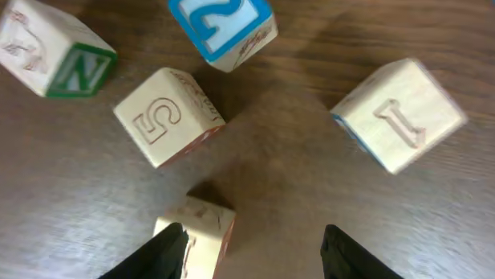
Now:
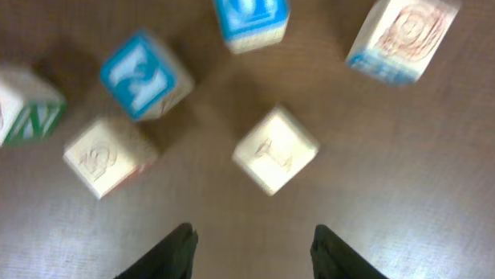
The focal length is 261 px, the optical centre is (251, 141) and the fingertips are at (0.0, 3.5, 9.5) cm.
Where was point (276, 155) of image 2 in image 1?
[404, 118]
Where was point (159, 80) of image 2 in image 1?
[247, 8]
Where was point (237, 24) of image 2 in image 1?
out of view
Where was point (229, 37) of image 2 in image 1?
out of view
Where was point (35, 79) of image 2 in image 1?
[83, 25]
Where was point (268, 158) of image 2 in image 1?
[392, 122]
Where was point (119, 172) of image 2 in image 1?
[184, 133]
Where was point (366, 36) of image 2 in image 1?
out of view
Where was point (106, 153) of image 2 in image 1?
[169, 108]
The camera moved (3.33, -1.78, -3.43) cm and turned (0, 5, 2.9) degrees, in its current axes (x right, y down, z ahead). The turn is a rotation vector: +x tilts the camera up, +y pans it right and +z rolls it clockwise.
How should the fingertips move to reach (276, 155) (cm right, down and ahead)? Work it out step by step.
Match in image 1: (404, 118)
Lens distortion: small
Corrected for the turn = (404, 118) rotated by (0, -5, -2.9) degrees = (374, 112)
Shift in x = 374 - 276 = 98 px
Pixels from centre = 374 - 251 = 123 px
Depth = (focal length * move right - pixels from centre * move ahead) / shift = (261 * 3.33 - 123 * (-3.43)) / 98 = (869.13 - (-421.89)) / 98 = 1291.02 / 98 = 13.2 cm
Right of the camera = (x - centre x) * depth / focal length = (276 - 251) * 13.2 / 261 = 1.3 cm
Down from the camera = (y - centre y) * depth / focal length = (155 - 141) * 13.2 / 261 = 0.7 cm
From the fingertips = (right, down, depth) - fingertips = (1.3, 0.7, 13.2) - (0.0, 3.5, 9.5) = (1.3, -2.8, 3.7) cm
Between the fingers? no
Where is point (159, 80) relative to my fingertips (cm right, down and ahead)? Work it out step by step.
Match in image 1: (247, 8)
Lens distortion: small
Corrected for the turn = (247, 8) rotated by (0, -5, -2.9) degrees = (217, 8)
Shift in y = 8 - 80 = -72 px
Pixels from centre = 8 - 141 = -133 px
Depth = (focal length * move down - pixels from centre * move ahead) / shift = (261 * (-1.78) - (-133) * (-3.43)) / (-72) = (-464.58 - 456.19) / (-72) = -920.77 / (-72) = 12.8 cm
Right of the camera = (x - centre x) * depth / focal length = (159 - 251) * 12.8 / 261 = -4.5 cm
Down from the camera = (y - centre y) * depth / focal length = (80 - 141) * 12.8 / 261 = -3.0 cm
From the fingertips = (right, down, depth) - fingertips = (-4.5, -3.0, 12.8) - (0.0, 3.5, 9.5) = (-4.5, -6.5, 3.3) cm
Between the fingers? no
